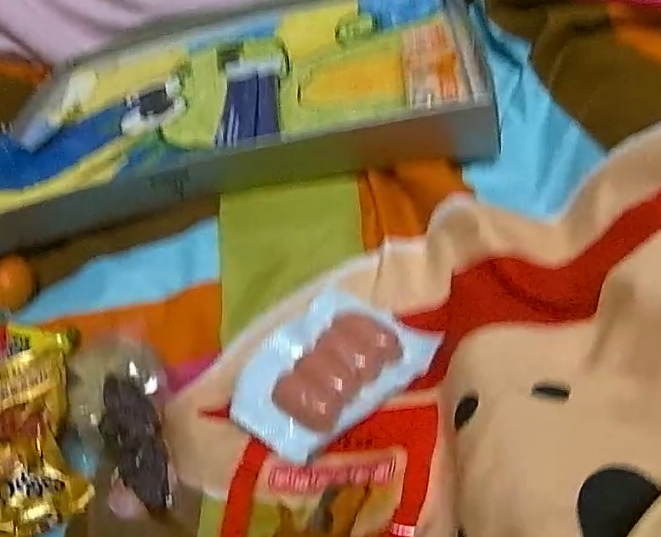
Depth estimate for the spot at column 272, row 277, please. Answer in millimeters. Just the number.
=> 321
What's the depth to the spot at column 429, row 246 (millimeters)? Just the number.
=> 315
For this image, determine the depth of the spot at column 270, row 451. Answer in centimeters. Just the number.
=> 24.8
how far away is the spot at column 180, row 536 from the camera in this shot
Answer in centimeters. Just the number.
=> 22.2
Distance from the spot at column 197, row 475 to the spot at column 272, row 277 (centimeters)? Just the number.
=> 11.1
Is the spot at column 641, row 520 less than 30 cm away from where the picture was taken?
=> yes
